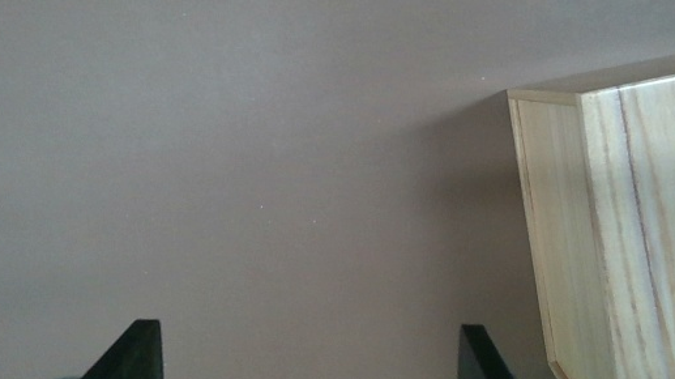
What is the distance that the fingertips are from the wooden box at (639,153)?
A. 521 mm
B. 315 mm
B
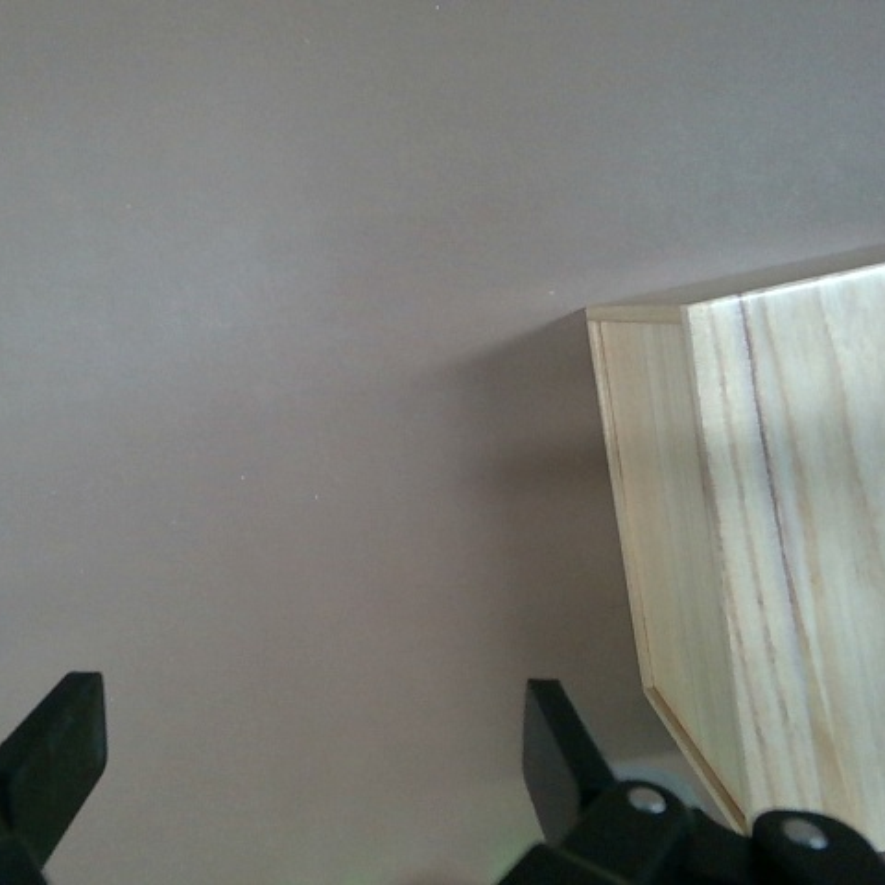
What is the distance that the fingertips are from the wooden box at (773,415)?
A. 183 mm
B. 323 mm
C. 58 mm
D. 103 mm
B
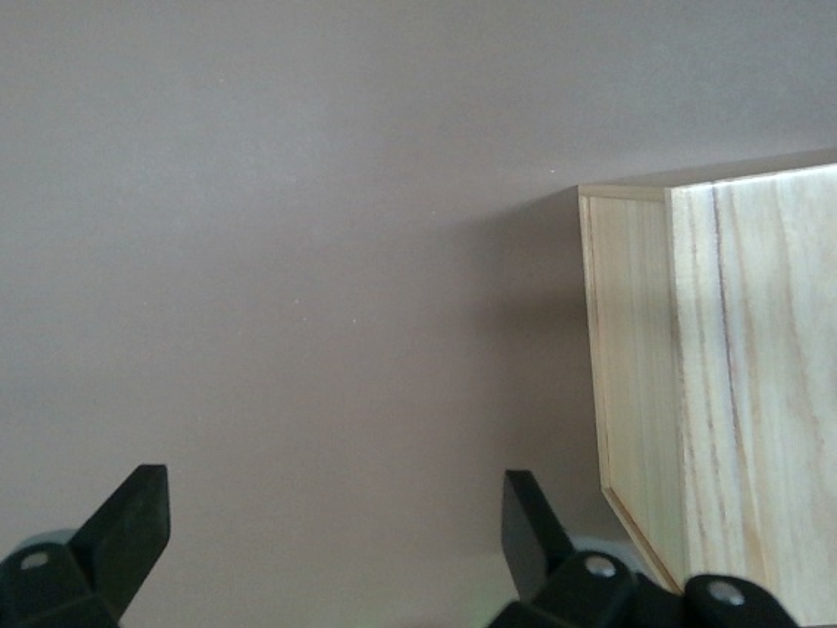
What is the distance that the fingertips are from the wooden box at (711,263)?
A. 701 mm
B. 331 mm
B
